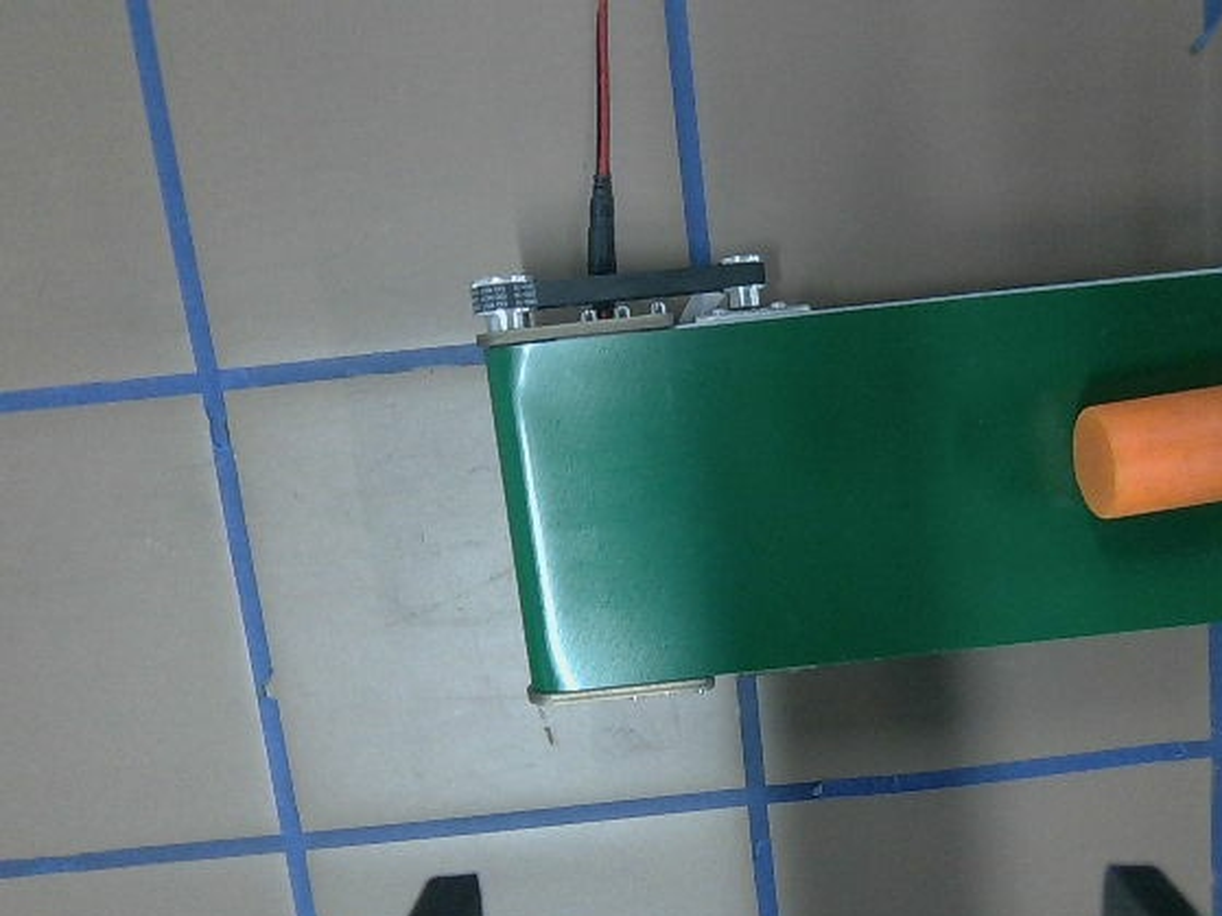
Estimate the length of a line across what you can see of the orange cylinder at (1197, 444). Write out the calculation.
Real span ≈ 4.4 cm
Edges: (1189, 392), (1207, 502)
Span in pixels = √((1207 - 1189)² + (502 - 392)²) = 111 px
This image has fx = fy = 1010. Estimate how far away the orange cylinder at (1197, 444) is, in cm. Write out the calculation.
Distance = focal length × real span / span in pixels = 1010 × 4.4 / 111 = 40.0 cm
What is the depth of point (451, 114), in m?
0.463
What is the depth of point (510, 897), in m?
0.530
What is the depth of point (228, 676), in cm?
50.7
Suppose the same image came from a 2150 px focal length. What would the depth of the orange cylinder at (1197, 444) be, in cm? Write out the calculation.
Distance = focal length × real span / span in pixels = 2150 × 4.4 / 111 = 85.2 cm
